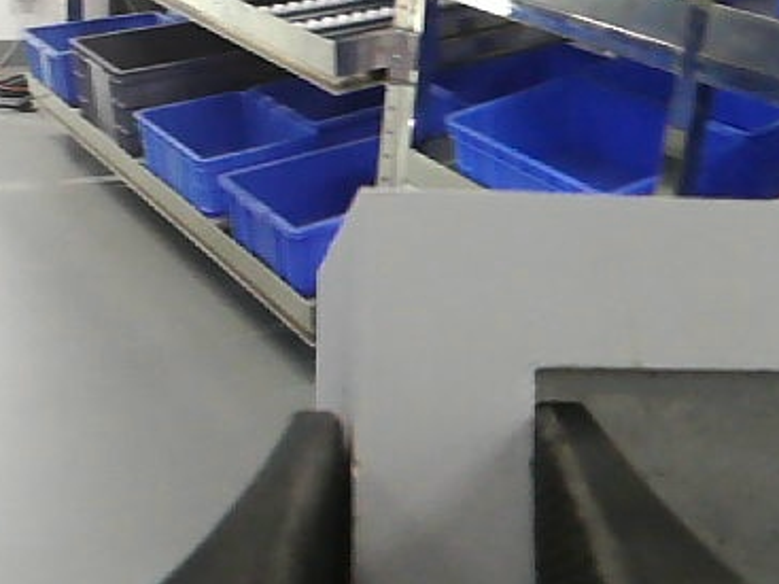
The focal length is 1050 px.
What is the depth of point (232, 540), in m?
0.088
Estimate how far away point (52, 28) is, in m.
3.305
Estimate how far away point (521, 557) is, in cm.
11.0
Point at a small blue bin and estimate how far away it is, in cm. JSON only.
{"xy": [213, 134], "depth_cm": 281.3}
